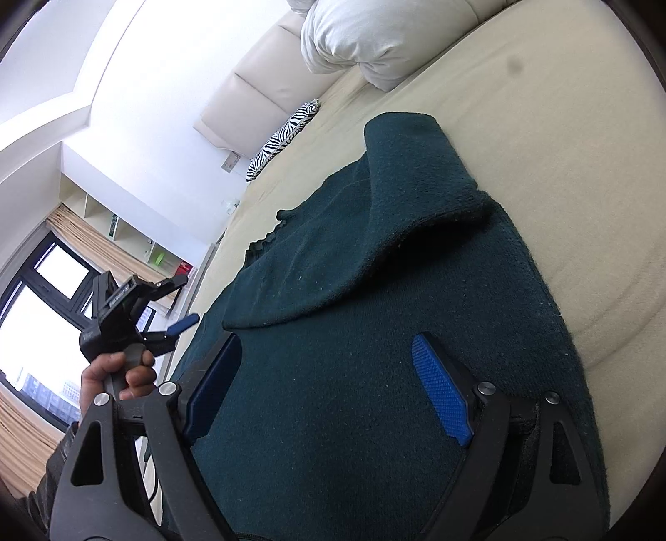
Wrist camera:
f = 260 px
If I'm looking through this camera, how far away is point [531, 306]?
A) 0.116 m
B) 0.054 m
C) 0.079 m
C) 0.079 m

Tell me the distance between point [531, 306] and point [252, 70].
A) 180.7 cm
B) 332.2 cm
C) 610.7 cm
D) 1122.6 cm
A) 180.7 cm

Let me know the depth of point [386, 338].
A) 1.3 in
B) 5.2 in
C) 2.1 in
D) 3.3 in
B) 5.2 in

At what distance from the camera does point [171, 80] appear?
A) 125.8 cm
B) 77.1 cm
A) 125.8 cm

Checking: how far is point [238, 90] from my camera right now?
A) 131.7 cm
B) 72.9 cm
A) 131.7 cm

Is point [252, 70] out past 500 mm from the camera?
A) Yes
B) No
A) Yes

